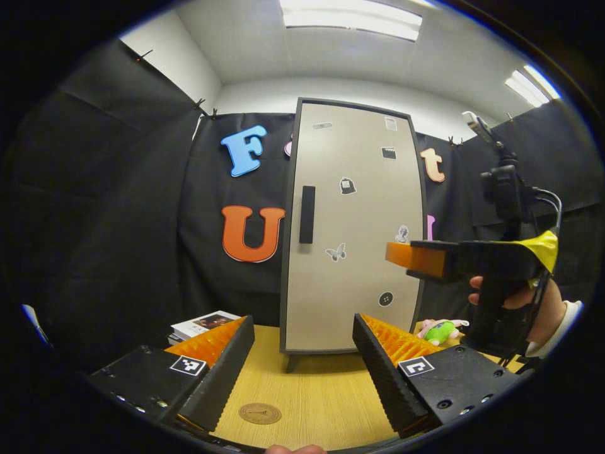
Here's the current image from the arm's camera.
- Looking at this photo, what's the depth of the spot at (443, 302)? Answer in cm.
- 86.4 centimeters.
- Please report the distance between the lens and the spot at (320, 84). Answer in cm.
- Maybe 126.1 centimeters.
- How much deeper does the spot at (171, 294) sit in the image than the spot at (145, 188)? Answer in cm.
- Around 10.1 centimeters, I think.
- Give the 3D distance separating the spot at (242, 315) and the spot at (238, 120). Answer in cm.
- Close to 118.7 centimeters.
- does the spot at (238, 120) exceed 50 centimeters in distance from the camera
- yes
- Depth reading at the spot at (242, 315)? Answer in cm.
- Depth: 83.7 centimeters.
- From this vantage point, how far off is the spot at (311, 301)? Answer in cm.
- Estimated at 44.5 centimeters.
